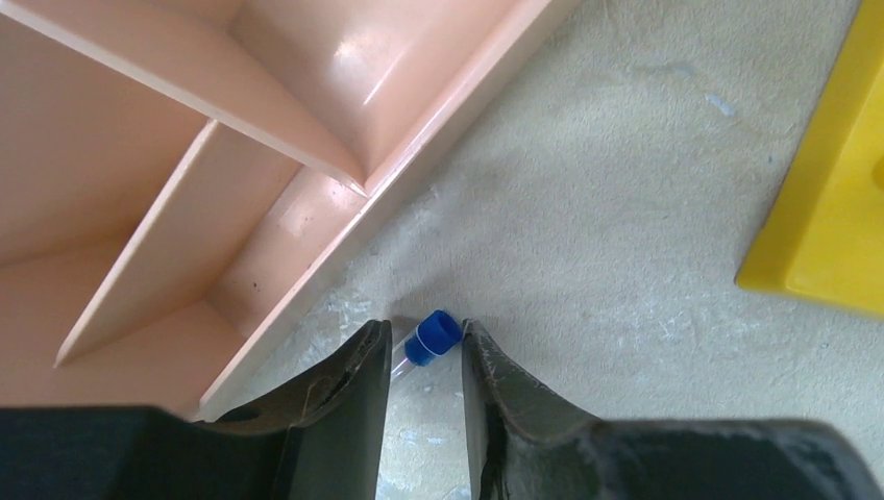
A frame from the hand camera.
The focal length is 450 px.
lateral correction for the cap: right by 0.4 cm
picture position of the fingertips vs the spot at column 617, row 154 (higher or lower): lower
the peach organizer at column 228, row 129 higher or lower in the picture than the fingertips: higher
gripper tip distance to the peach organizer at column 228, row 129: 8.6 cm
